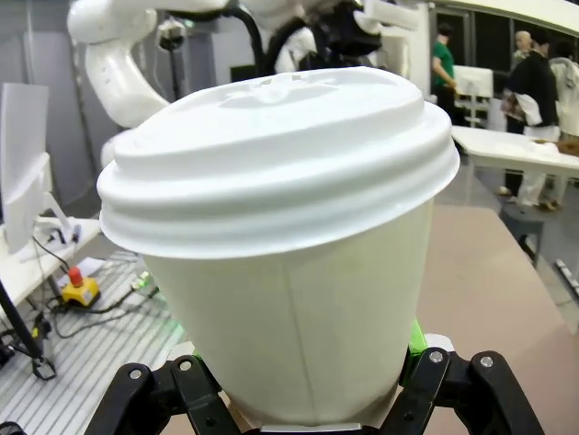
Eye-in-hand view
Query: Point <164, 310> is how far from the camera?
A) 1258 mm
B) 239 mm
C) 724 mm
D) 416 mm
Result: C)
Query: Camera distance of point <66, 397>?
A) 717 mm
B) 471 mm
C) 310 mm
D) 1091 mm
Result: B)
Query: Looking at this photo, what's the depth of point <177, 329>?
A) 933 mm
B) 665 mm
Result: B)
Query: Estimate the extra distance from the camera to point <356, 19> compared with point <449, 373>.
A) 87 mm
B) 267 mm
C) 152 mm
Result: B)
Query: Camera distance of point <505, 61>?
A) 4408 mm
B) 2633 mm
Result: A)
